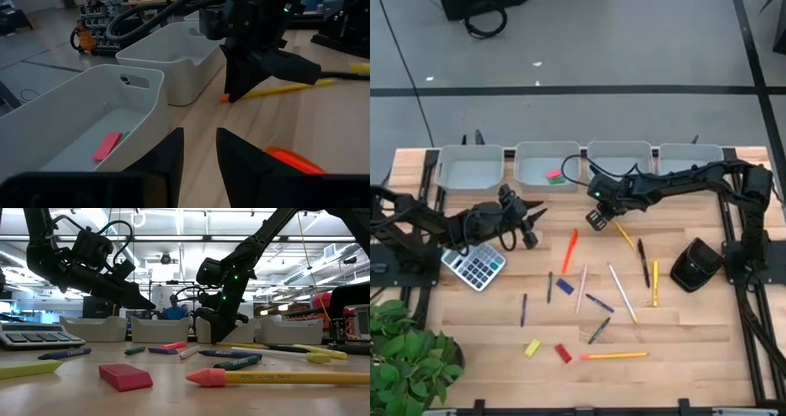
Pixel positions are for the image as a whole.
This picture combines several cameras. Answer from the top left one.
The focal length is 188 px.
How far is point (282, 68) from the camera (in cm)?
17.4
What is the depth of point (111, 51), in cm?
283.3
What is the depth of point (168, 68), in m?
0.25
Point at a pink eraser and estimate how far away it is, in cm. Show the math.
Location: (107, 144)
Edges: (95, 161), (116, 133)
Size in the image = sqrt((116 - 95)^2 + (161 - 133)^2) = 35 px
Real size ≈ 4.4 cm
Depth = focal length * real size / size in the image = 188 * 4.4 / 35 = 23.6 cm
